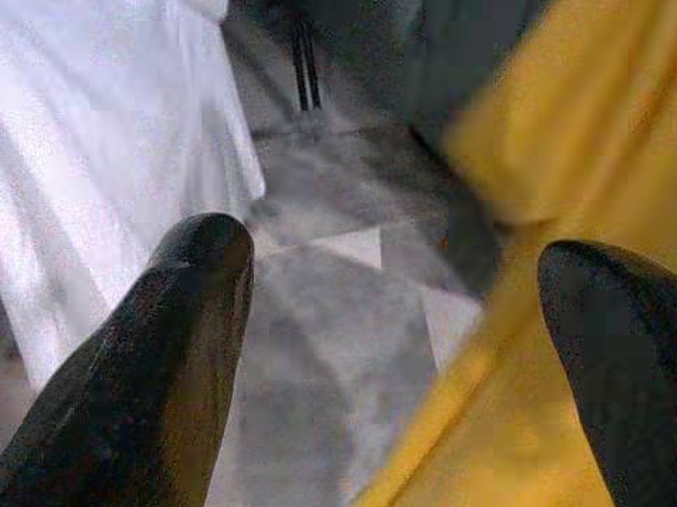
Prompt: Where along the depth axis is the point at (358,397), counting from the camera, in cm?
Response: around 86.8 cm

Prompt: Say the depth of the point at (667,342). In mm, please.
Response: around 66 mm

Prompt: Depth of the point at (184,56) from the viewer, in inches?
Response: around 27.2 in

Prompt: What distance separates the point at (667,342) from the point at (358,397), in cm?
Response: around 82.9 cm

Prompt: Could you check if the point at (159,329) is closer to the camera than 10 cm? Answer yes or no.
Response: yes

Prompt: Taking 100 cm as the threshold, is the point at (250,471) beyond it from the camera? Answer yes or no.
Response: no

